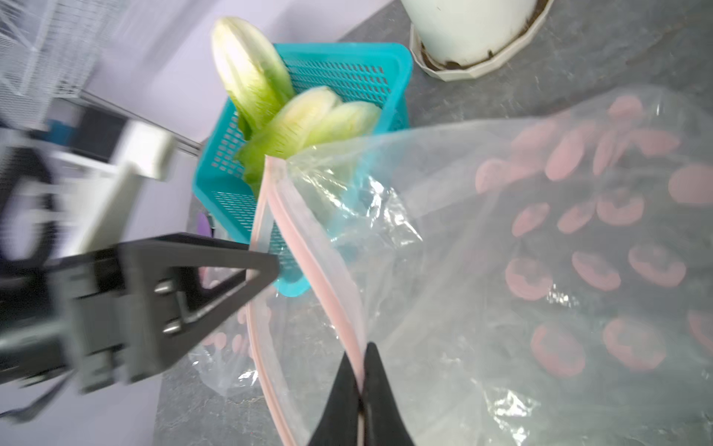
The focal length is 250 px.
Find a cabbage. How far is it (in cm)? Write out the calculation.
Location: (253, 73)
Opposite edges: (223, 83), (282, 61)
Size in the image = sqrt((282 - 223)**2 + (83 - 61)**2) = 63 px
Real size ~ 9.5 cm
Depth = focal length * real size / size in the image = 250 * 9.5 / 63 = 37.7 cm
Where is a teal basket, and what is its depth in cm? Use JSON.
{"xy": [365, 71], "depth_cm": 29.9}
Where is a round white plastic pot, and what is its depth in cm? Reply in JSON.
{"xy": [466, 30], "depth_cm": 26.5}
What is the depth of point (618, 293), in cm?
19.4
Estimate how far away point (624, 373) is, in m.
0.181
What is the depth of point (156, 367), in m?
0.124
